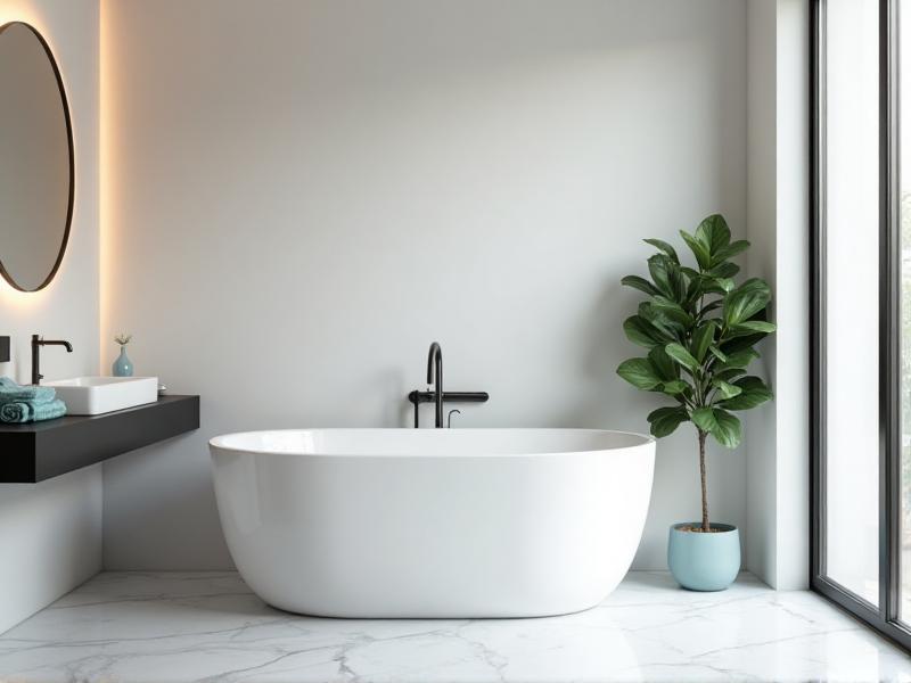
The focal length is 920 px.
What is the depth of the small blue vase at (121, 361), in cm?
355.9
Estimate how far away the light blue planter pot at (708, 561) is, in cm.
336.1
